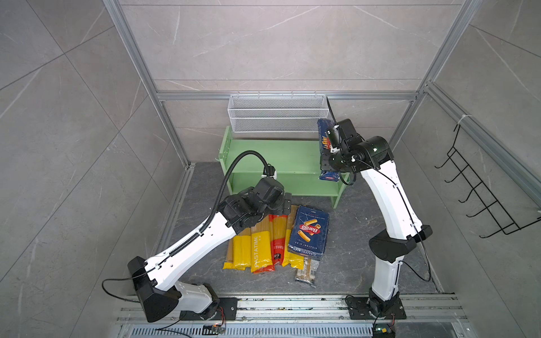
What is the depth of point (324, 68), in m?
0.858
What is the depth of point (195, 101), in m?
0.970
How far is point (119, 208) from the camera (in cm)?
74.7
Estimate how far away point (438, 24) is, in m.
0.750
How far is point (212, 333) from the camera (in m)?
0.732
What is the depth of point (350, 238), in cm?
92.9
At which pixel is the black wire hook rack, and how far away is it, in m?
(507, 226), 0.593 m
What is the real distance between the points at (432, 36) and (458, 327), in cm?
106.3
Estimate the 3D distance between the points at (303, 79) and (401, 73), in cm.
41.9
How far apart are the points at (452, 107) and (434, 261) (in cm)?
63.4
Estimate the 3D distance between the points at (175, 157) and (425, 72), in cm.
129.7
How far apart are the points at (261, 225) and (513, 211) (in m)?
0.824
